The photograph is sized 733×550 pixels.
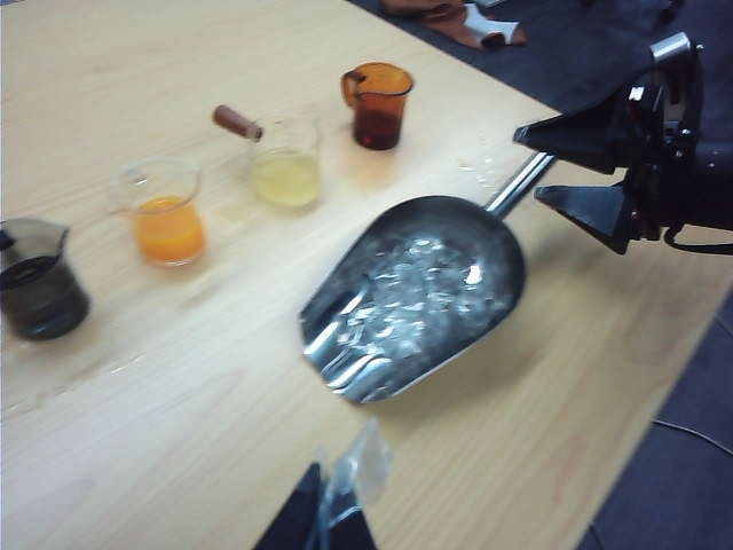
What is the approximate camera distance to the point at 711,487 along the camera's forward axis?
114.6 centimetres

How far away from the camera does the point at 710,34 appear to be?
8.774 ft

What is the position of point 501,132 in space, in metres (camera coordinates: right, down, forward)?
(0.134, -0.154, 0.558)

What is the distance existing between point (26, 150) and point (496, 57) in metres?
2.17

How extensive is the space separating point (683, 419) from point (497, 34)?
5.983 ft

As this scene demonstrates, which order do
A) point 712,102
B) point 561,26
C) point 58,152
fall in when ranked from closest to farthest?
1. point 58,152
2. point 712,102
3. point 561,26

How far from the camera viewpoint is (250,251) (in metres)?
0.41

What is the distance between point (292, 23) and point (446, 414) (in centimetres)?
54.4

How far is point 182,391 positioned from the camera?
33.5cm

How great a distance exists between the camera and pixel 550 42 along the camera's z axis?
241.9 centimetres

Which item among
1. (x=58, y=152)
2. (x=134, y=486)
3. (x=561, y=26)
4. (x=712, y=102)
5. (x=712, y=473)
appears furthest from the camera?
(x=561, y=26)

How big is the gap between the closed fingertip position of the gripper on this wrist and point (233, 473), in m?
0.24

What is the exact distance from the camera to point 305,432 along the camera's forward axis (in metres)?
0.33

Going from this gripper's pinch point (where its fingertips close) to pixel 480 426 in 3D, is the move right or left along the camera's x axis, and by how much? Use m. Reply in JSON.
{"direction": "right", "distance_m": 0.077}

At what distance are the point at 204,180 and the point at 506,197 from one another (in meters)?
0.27

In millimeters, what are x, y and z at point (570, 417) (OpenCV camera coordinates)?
(130, 95, 350)

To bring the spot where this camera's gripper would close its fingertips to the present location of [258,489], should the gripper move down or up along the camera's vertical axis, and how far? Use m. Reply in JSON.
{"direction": "down", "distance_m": 0.085}

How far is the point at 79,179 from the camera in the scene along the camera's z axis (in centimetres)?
44.7

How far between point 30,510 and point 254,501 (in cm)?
12.0

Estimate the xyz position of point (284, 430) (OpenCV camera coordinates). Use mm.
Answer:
(-57, 96, 325)

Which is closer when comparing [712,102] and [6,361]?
[6,361]

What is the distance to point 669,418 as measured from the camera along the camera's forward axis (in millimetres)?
1248

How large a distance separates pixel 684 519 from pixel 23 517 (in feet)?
4.03

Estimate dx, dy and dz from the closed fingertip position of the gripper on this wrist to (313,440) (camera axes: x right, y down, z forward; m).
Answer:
(-0.030, 0.064, 0.228)

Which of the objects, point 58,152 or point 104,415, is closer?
point 104,415

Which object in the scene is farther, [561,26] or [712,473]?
[561,26]

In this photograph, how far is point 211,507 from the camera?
0.29 m
